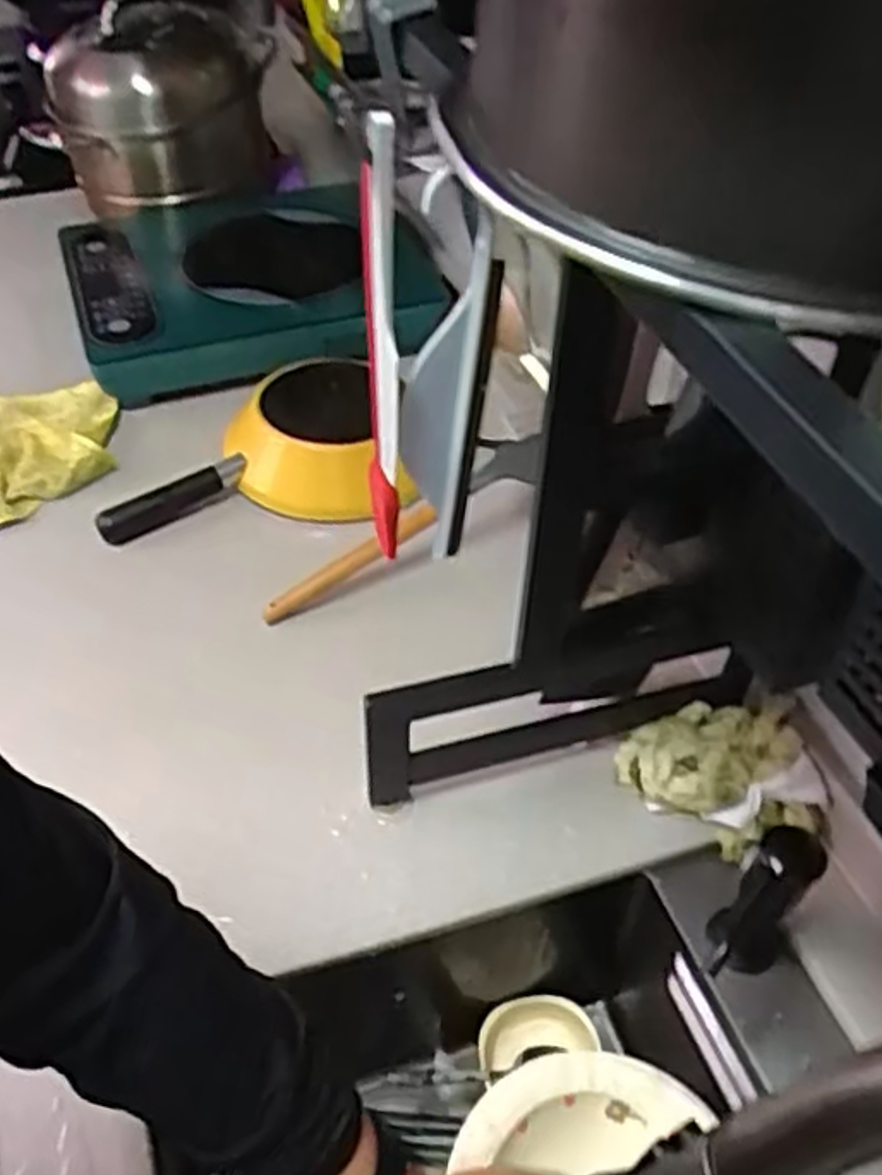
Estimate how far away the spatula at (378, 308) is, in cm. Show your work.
Edge pixels: (375, 109), (386, 559)
Real size: about 19.4 cm
Apparent size = sqrt((386 - 375)^2 + (559 - 109)^2) = 450 px
Focal length: about 1000 px
Depth = focal length * real size / apparent size = 1000 * 19.4 / 450 = 43.1 cm
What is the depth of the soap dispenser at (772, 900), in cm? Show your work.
Edge pixels: (804, 829), (711, 977)
Real size: about 10.8 cm
Apparent size = sqrt((804 - 711)^2 + (977 - 829)^2) = 175 px
Depth = focal length * real size / apparent size = 1000 * 10.8 / 175 = 61.7 cm
